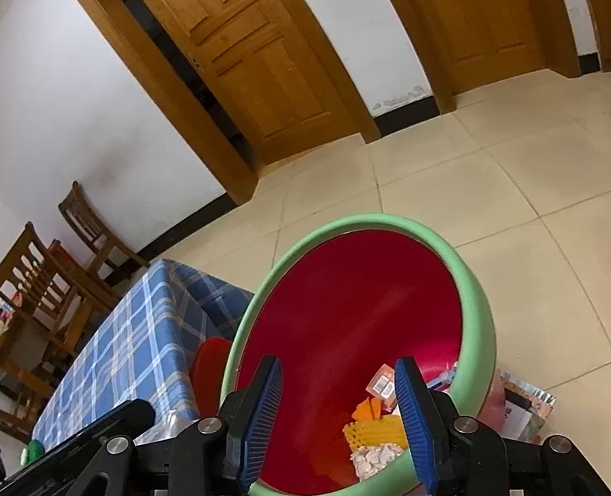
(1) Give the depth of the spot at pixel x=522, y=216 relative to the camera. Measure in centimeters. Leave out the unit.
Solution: 82.8
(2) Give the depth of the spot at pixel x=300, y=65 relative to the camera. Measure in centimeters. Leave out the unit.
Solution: 166.5
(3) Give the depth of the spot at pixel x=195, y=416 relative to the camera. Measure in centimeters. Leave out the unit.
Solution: 22.3
